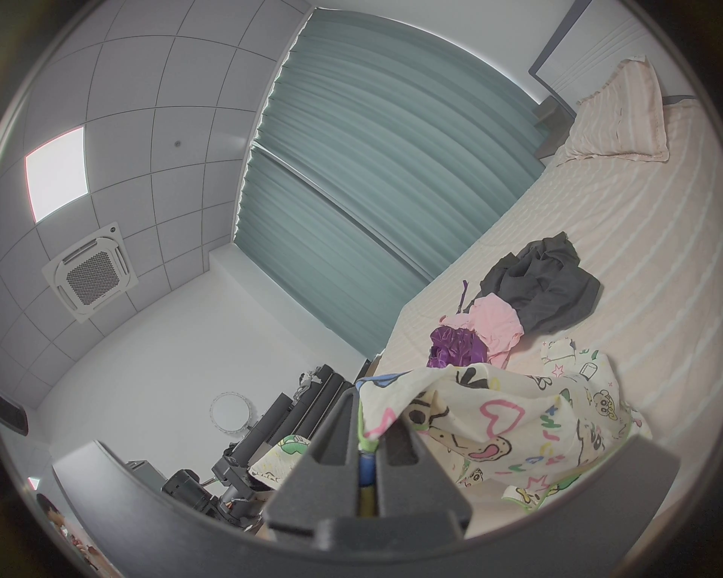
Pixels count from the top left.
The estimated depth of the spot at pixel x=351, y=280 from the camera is 7 ft.
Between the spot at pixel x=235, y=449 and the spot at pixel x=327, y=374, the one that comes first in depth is the spot at pixel x=235, y=449.
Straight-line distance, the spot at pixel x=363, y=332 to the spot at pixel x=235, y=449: 7 ft.
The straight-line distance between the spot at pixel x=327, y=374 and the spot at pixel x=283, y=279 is 5 ft.
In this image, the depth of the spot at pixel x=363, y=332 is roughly 8 ft.
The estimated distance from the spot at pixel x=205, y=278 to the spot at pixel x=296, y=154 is 8 ft.
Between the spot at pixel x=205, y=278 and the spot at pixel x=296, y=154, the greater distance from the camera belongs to the spot at pixel x=205, y=278.
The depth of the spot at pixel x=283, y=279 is 9 ft.
